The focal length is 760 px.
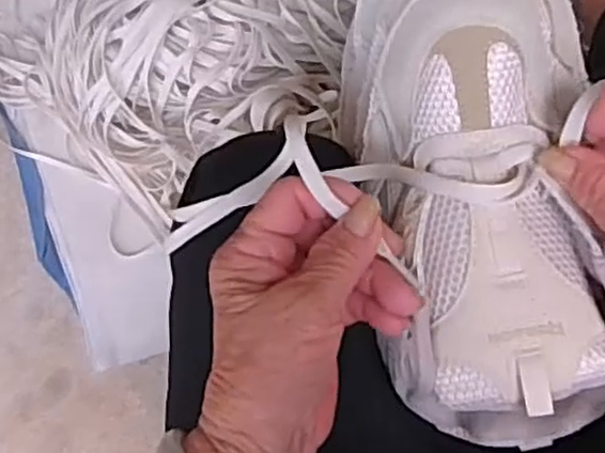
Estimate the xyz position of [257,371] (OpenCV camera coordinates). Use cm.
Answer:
(-1.7, 5.4, 28.5)

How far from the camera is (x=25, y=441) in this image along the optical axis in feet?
2.720

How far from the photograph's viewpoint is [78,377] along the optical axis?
0.829m

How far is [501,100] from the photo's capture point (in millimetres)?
329

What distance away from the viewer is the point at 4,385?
2.688ft

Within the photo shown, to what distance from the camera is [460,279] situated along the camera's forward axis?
1.068 feet

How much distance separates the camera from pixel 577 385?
1.032ft

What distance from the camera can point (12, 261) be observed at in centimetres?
81.3

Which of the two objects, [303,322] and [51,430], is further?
[51,430]

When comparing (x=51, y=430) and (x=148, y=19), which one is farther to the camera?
(x=51, y=430)

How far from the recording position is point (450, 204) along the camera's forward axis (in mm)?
331

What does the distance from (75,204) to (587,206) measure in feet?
1.951

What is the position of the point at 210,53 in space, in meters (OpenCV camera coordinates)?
(-0.078, -0.145, 0.631)

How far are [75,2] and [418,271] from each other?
1.623ft

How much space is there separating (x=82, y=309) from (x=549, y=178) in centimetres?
60.0

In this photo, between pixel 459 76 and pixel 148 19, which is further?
pixel 148 19

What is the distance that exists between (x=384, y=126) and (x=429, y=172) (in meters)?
0.040

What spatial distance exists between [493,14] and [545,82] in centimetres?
4.6

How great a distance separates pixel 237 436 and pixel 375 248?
94 mm

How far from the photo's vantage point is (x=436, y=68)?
331mm

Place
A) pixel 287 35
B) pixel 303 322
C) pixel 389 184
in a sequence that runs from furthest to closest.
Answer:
pixel 287 35 > pixel 389 184 > pixel 303 322

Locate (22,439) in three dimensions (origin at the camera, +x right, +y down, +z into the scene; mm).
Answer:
(-304, 232, 828)

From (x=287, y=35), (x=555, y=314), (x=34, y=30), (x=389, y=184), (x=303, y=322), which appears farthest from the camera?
(x=34, y=30)
